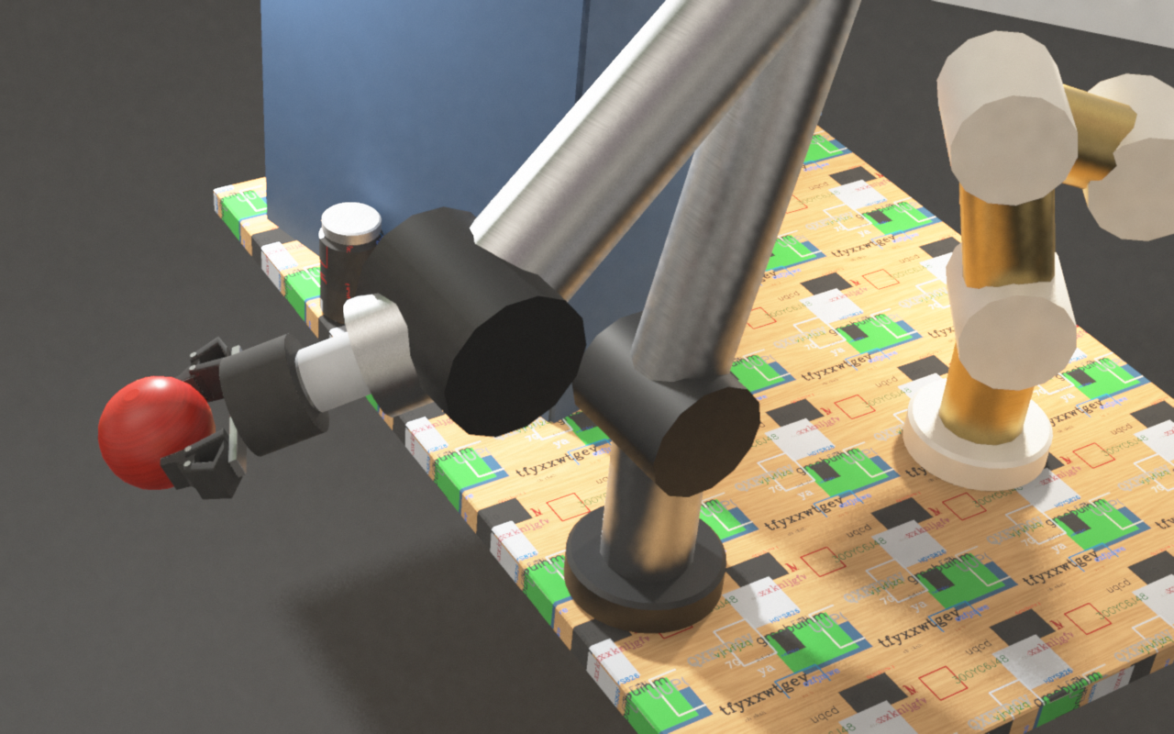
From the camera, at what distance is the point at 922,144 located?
364.4 centimetres

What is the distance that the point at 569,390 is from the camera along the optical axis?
181.3 cm

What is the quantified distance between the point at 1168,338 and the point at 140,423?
2332 mm

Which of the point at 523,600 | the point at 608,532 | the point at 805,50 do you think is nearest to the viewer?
the point at 805,50

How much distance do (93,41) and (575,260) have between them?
2714 millimetres

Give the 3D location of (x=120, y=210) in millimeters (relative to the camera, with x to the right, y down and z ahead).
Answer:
(-787, -264, 3255)

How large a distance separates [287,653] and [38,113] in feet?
4.731

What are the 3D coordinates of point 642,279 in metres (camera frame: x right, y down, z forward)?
(0.052, -0.082, 1.809)

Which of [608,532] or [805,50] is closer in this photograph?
[805,50]

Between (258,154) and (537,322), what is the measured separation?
233.3 cm

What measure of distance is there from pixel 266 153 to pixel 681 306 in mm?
705

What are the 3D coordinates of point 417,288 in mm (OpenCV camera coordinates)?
(-106, -49, 1204)

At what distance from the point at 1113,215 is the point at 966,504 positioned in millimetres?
296

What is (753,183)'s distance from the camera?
140.7cm

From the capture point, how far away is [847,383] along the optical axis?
1909 millimetres

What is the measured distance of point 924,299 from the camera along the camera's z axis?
2.037 metres

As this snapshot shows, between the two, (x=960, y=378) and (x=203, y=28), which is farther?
(x=203, y=28)

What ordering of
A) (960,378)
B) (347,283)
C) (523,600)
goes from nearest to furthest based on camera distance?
(960,378) < (347,283) < (523,600)

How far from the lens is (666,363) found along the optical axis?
1.485 meters

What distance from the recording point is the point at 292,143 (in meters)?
1.967

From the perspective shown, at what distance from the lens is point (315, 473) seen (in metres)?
2.755

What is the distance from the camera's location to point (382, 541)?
2.653 metres
